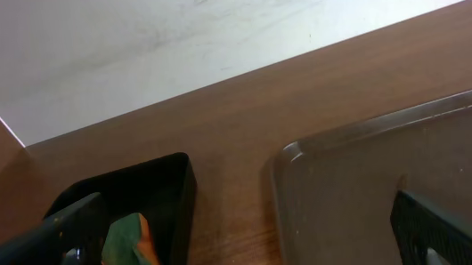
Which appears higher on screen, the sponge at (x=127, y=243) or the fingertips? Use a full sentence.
In the shot, the fingertips appear higher than the sponge at (x=127, y=243).
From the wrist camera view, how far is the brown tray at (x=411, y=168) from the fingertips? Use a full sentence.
The separation between the fingertips and the brown tray at (x=411, y=168) measures 25.8 cm.
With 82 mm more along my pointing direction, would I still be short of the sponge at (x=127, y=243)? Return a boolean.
True
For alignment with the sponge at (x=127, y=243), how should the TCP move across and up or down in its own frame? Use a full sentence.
Aligning the claw with the sponge at (x=127, y=243) in the gripper frame takes 12.5 cm to the left and 18.0 cm down.
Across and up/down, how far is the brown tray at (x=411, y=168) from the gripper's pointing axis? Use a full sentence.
To center the brown tray at (x=411, y=168) on the tool axis, the gripper moves 16.3 cm to the right and 11.4 cm down.
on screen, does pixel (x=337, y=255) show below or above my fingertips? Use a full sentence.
In the image, pixel (x=337, y=255) is below the fingertips.
